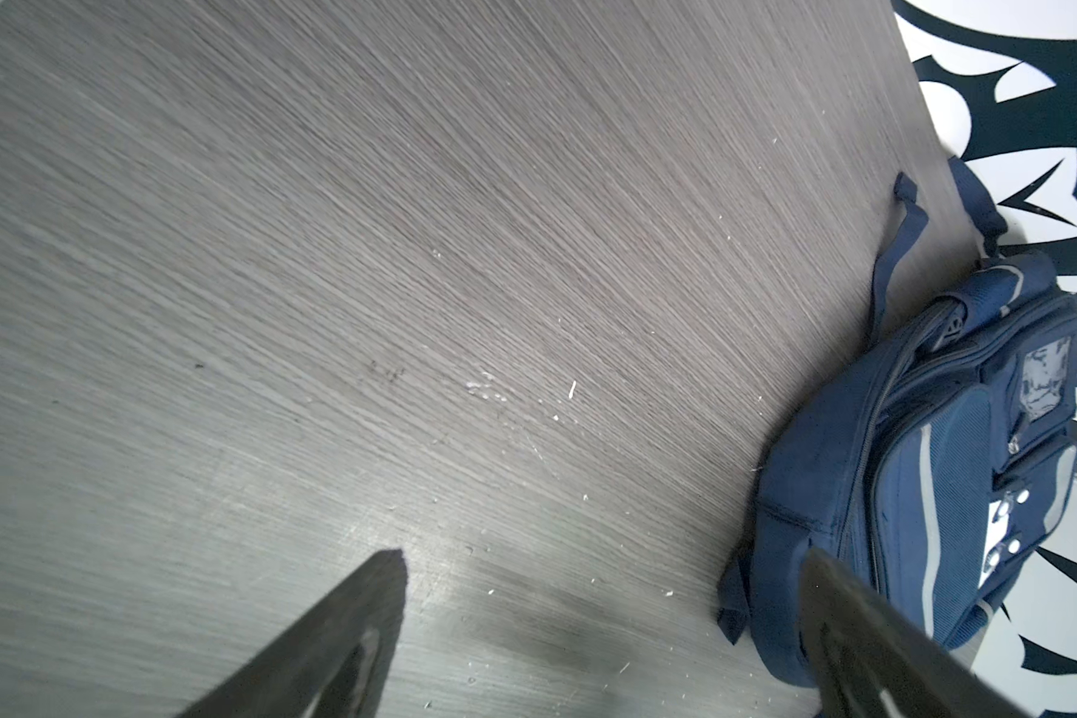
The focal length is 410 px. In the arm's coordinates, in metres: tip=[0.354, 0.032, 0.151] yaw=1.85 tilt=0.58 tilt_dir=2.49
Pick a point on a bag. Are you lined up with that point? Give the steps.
Bag: at (918, 471)
Going straight down, the gripper lands at: (465, 415)
Offset right in the picture ≈ 0.321 m
Offset up in the picture ≈ -0.068 m
Picture right, in the arm's axes = (cos(yaw), sin(yaw)) = (cos(1.85), sin(1.85)) = (-0.276, 0.961)
Picture up, in the arm's axes = (-sin(yaw), cos(yaw)) = (-0.961, -0.276)
Move = offset right × picture right + offset up × picture up = 0.321 × (-0.276, 0.961) + (-0.068) × (-0.961, -0.276) = (-0.023, 0.327) m
New position = tip + move = (0.354, 0.032) + (-0.023, 0.327) = (0.331, 0.359) m
Length of the move = √((-0.023)² + 0.327²) = 0.328 m
Lined up (within 0.02 m)? 0.328 ≥ 0.02, so no
